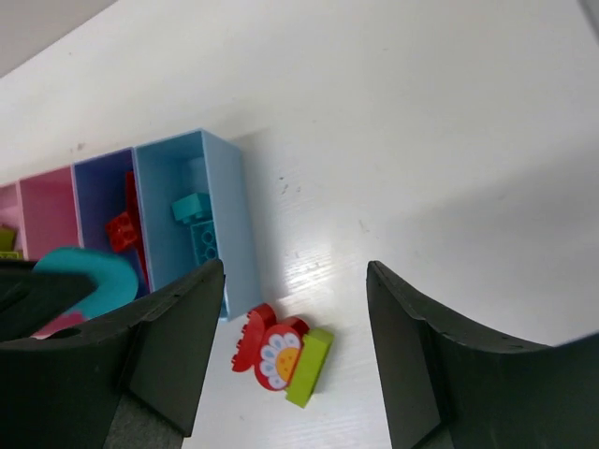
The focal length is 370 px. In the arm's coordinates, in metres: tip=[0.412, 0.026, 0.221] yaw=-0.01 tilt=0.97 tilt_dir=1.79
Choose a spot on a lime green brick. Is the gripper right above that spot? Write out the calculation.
Lime green brick: pixel (316, 340)
Where the gripper would land: (371, 255)
Gap right in the picture ≈ -0.043 m
Gap up in the picture ≈ -0.074 m
Picture right, in the arm's axes = (cos(yaw), sin(yaw)) = (cos(-0.01), sin(-0.01)) = (1.000, -0.010)
Picture up, in the arm's axes = (-sin(yaw), cos(yaw)) = (0.010, 1.000)
Move = gap right × picture right + gap up × picture up = -0.043 × (1.000, -0.010) + (-0.074) × (0.010, 1.000) = (-0.044, -0.074) m
New position = tip + move = (0.412, 0.026) + (-0.044, -0.074) = (0.368, -0.048) m
Distance to move = √((-0.044)² + (-0.074)²) = 0.086 m
Lined up (within 0.02 m)? 0.086 ≥ 0.02, so no
